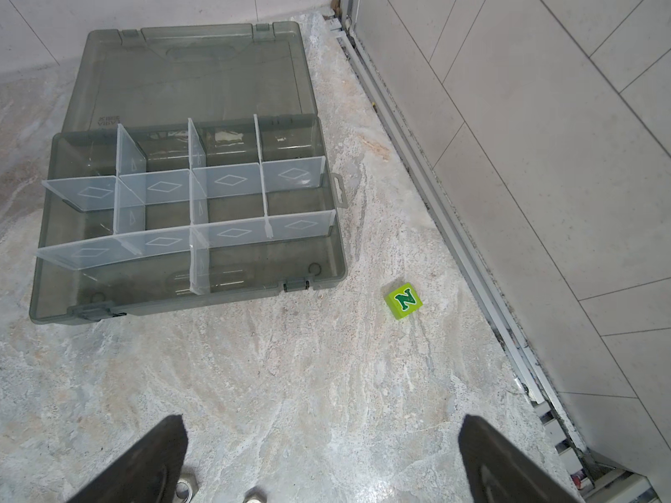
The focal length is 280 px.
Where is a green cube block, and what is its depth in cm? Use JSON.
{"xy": [403, 301], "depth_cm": 31.5}
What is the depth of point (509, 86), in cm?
29.5
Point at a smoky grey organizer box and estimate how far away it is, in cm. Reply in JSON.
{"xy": [168, 149], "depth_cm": 36.8}
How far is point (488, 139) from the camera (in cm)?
33.7
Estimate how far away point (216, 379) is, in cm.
29.7
